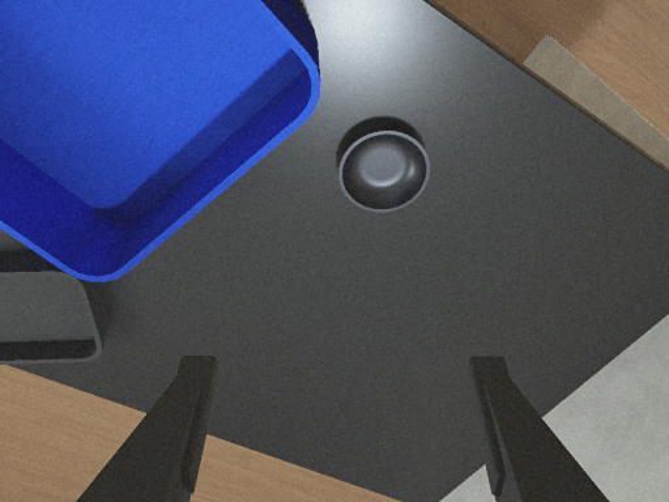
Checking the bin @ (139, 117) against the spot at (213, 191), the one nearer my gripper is the spot at (213, 191).
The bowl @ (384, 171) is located 40.6 centimeters from the end effector's fingertips.
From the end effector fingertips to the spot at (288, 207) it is 42.1 centimeters.
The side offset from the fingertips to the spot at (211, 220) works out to 12.2 centimeters left.
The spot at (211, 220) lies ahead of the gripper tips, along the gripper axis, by 37.3 centimeters.
